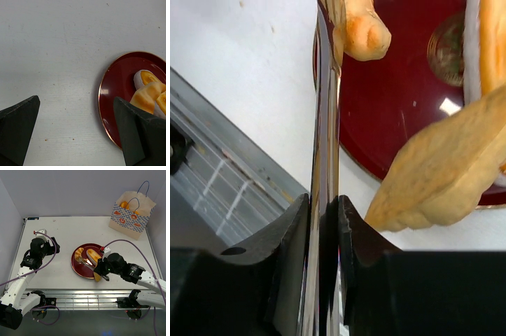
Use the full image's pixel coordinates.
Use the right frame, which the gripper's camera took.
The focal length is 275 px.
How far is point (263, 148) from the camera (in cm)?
35.3
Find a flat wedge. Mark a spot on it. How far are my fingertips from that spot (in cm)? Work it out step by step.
Where the fingertips would meet: pixel (323, 202), depth ~ 14.9 cm
Flat wedge: pixel (454, 174), depth ~ 19.5 cm
Ahead = object depth - fingertip depth = 19.5 - 14.9 = 4.6 cm
Right of the fingertips ~ 9.1 cm
Down from the fingertips ~ -1.5 cm
Total distance = sqrt(ahead**2 + right**2 + down**2) = sqrt(4.6**2 + 9.1**2 + (-1.5)**2) = 10.3 cm
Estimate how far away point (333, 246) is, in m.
0.13
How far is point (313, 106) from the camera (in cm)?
32.6
